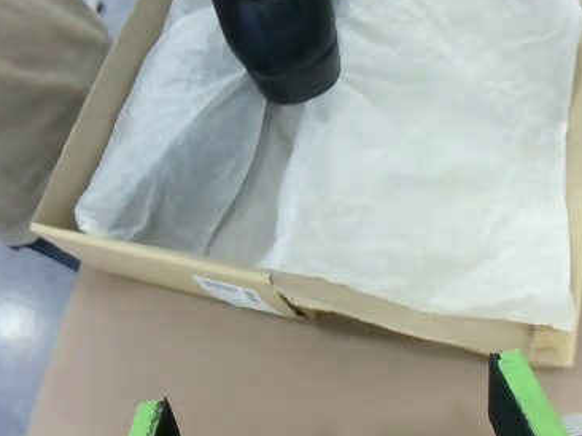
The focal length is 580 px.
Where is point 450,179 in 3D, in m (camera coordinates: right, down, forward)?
(0.120, -0.029, 0.422)

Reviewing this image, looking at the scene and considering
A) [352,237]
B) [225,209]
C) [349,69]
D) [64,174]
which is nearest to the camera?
[352,237]

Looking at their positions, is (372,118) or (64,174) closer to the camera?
(372,118)

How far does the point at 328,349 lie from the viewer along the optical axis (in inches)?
18.13

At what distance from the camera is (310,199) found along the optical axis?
1.253 feet

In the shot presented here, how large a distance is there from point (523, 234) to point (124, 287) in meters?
0.358

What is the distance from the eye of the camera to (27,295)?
1.736 meters

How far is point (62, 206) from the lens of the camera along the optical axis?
466 millimetres

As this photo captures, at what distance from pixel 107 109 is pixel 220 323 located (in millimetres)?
216

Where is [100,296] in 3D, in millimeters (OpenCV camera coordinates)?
(-182, 76, 532)

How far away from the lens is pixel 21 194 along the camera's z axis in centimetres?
69.8

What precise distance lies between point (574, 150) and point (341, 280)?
0.236 metres

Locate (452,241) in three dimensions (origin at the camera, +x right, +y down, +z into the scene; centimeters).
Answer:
(11.8, 1.7, 41.0)

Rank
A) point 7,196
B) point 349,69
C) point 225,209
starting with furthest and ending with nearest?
point 7,196
point 225,209
point 349,69

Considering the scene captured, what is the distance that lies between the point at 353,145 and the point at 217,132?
0.139 meters

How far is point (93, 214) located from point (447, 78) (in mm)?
308

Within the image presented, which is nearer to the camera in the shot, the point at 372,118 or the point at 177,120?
the point at 372,118

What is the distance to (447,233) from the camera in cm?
41.1

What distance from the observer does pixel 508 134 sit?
45.2cm

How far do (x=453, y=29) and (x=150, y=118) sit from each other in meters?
0.267

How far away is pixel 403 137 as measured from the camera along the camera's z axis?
41.7 centimetres

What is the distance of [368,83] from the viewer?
0.417 metres

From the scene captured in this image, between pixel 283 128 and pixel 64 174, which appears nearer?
pixel 64 174
